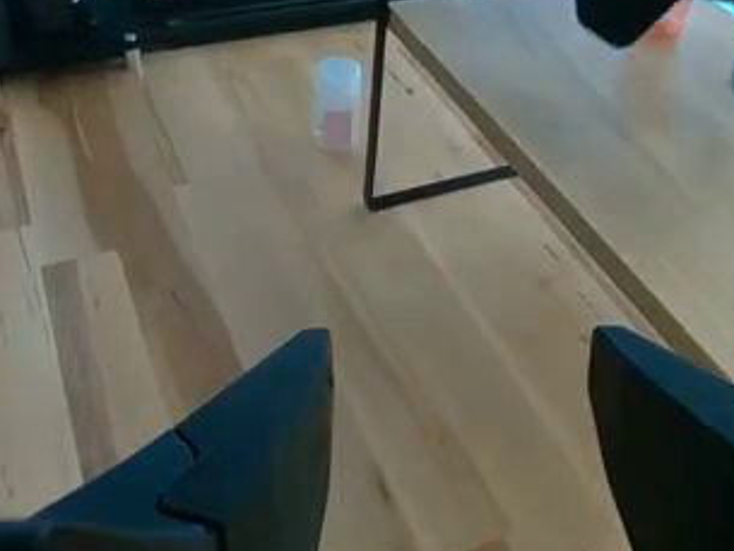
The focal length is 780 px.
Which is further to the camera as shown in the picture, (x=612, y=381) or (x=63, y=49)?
(x=63, y=49)

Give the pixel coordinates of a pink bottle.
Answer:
(670, 25)

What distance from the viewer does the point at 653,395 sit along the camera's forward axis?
85 millimetres

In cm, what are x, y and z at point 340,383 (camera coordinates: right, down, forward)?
(-1.3, 5.6, 41.8)

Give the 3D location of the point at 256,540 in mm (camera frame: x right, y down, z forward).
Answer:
(-9, 23, 69)

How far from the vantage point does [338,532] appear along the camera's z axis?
361 mm

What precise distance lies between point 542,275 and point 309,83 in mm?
256

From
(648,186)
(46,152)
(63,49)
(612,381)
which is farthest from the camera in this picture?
(63,49)

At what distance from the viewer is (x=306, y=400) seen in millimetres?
85

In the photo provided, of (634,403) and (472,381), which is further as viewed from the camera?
(472,381)

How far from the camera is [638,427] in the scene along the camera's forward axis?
0.292 feet

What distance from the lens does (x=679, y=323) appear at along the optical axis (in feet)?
0.876

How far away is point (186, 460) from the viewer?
7.0cm

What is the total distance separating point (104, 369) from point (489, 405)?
20.2 cm

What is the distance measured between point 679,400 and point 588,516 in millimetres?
317

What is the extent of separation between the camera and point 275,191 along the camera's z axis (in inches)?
20.57

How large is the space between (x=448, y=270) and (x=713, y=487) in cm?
40.9

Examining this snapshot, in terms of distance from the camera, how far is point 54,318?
0.437 m
